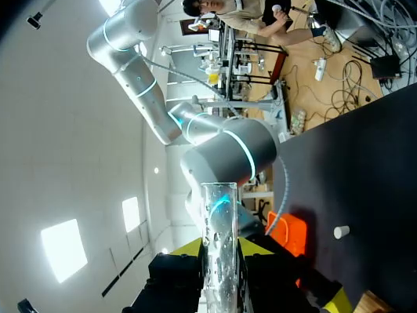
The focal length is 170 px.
Which object has the greater depth, pixel <237, 149> or pixel <129, 283>?
Answer: pixel <129, 283>
Now find how far pixel <151, 179> is from pixel <187, 167>. [m] Digits only.
Answer: 4.01
Checking: how far is pixel <143, 210> from my camera right now, in m? Digits only.
Answer: 3.48
Range to pixel <118, 93>, in m? Digits only.
Answer: 2.58
I'm trying to tell which is farther from the camera, pixel <151, 179> or pixel <130, 111>.
Answer: pixel <151, 179>
How long would a straight line from pixel <143, 210> to pixel <118, 93> be, in m? Digits only.
Answer: 2.57
